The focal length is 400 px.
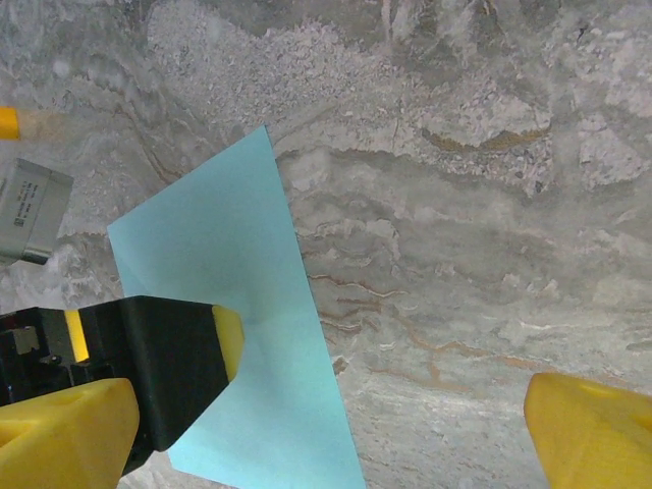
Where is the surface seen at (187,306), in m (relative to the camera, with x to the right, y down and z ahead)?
(-0.057, 0.025, 0.163)

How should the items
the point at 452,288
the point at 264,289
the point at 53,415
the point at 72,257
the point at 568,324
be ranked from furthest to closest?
the point at 72,257 → the point at 264,289 → the point at 452,288 → the point at 568,324 → the point at 53,415

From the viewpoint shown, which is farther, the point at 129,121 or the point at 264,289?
the point at 129,121

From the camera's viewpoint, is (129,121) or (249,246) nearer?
(249,246)

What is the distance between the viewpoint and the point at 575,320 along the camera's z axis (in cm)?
11.9

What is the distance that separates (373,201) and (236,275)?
0.098 meters

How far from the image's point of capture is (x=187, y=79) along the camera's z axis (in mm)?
217

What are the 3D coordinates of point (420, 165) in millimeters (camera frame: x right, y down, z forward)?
(33, -28, 142)

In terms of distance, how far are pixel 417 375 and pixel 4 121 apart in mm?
464

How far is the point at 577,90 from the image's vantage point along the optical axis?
0.110m

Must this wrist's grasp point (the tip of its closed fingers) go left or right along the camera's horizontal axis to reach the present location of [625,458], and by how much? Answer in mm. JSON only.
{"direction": "right", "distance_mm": 48}

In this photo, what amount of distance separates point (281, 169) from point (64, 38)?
0.824 ft

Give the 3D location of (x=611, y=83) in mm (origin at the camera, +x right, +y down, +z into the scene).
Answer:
(76, -43, 105)

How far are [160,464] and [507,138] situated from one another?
1.149 feet

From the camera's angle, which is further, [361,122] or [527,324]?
[361,122]

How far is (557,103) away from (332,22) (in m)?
0.090

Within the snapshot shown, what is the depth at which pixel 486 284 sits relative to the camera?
0.134 metres

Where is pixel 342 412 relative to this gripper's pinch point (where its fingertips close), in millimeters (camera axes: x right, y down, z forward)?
(6, 43, 92)

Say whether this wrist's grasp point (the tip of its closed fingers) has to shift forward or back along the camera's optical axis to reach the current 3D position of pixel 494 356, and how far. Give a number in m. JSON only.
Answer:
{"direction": "forward", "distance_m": 0.043}

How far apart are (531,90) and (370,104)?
0.184 ft

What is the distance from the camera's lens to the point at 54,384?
0.143m

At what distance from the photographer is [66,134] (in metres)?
0.333

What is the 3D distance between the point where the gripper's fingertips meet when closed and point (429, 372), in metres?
0.073

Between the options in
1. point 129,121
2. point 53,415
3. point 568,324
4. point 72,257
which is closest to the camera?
point 53,415

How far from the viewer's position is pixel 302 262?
186 millimetres

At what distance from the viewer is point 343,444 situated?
0.620 ft

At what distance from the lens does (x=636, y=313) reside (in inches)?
4.31
